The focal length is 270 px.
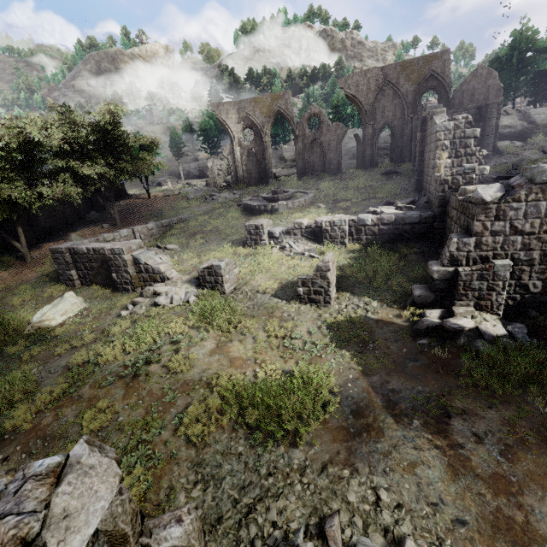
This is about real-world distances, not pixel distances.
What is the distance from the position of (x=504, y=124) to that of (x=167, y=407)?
49.4 meters

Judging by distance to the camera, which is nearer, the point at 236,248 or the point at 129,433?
the point at 129,433

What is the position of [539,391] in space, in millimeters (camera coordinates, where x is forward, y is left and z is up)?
(6492, -6320, -2810)

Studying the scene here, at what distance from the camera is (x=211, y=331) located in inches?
367

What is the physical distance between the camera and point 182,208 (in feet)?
93.4

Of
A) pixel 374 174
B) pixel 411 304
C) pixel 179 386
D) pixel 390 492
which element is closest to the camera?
pixel 390 492

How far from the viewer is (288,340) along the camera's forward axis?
30.6 feet

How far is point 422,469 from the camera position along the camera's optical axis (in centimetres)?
546

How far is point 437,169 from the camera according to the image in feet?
50.2

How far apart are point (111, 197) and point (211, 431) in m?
25.0

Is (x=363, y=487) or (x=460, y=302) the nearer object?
(x=363, y=487)

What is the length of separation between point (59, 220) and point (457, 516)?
34.7 metres

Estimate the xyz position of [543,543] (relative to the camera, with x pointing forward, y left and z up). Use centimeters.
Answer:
(432, -426, -426)

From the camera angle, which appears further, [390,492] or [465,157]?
[465,157]

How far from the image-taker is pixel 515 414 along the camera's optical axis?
616cm

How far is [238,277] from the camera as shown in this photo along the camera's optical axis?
13133mm

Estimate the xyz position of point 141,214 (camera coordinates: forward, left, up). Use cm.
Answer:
(2880, 1390, 625)

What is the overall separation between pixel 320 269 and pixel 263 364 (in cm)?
400

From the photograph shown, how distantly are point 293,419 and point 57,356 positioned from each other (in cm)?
934

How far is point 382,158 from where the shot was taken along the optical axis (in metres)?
42.2

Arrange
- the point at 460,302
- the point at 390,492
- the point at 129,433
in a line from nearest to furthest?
1. the point at 390,492
2. the point at 129,433
3. the point at 460,302

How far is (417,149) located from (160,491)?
23597 mm

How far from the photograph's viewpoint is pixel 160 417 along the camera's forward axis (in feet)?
22.6
